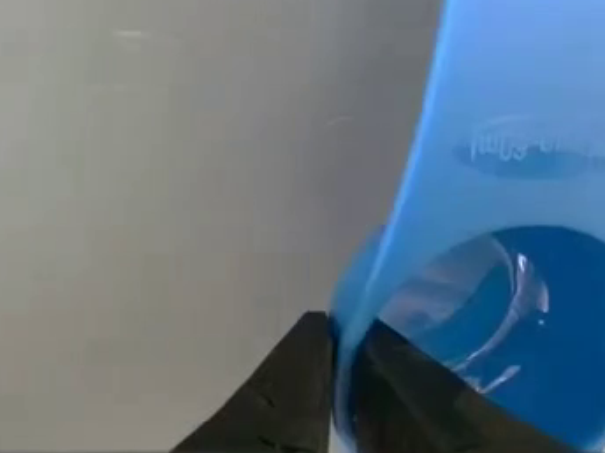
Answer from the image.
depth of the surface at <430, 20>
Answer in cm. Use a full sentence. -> The scene depth at the surface at <430, 20> is 12.5cm.
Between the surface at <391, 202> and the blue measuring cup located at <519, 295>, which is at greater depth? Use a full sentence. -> In terms of distance to the camera, between the surface at <391, 202> and the blue measuring cup located at <519, 295> the larger belongs to the surface at <391, 202>.
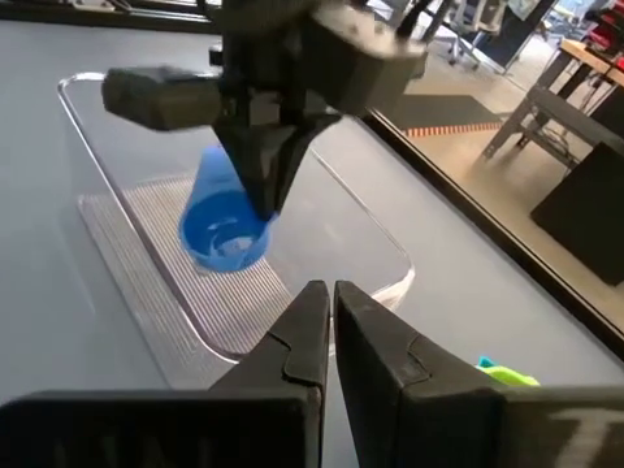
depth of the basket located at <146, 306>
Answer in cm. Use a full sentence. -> The scene depth at the basket located at <146, 306> is 30.2cm.
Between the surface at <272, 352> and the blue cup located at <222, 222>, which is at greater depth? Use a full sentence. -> In terms of distance to the camera, between the surface at <272, 352> and the blue cup located at <222, 222> the larger belongs to the blue cup located at <222, 222>.
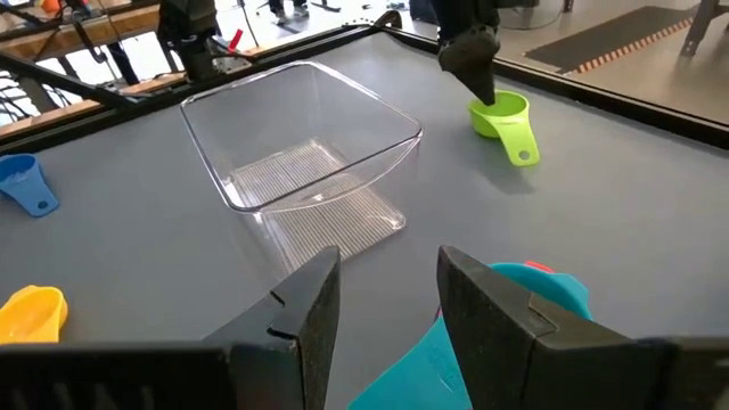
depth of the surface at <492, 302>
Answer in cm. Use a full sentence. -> The scene depth at the surface at <492, 302> is 7.4cm.
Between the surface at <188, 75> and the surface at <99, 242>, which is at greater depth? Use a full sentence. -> In terms of distance to the camera, between the surface at <188, 75> and the surface at <99, 242> the larger belongs to the surface at <188, 75>.
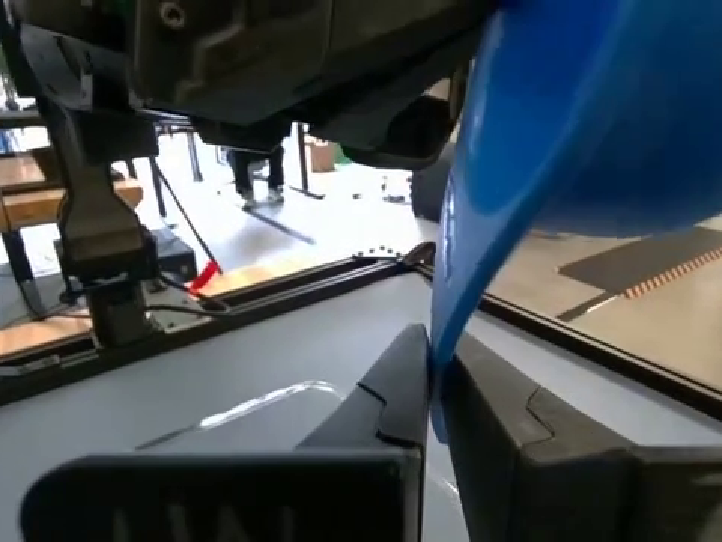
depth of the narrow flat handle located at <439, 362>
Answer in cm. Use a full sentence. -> The scene depth at the narrow flat handle located at <439, 362> is 8.9cm.
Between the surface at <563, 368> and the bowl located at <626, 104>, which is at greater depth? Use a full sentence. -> In terms of distance to the camera, between the surface at <563, 368> and the bowl located at <626, 104> the larger belongs to the surface at <563, 368>.
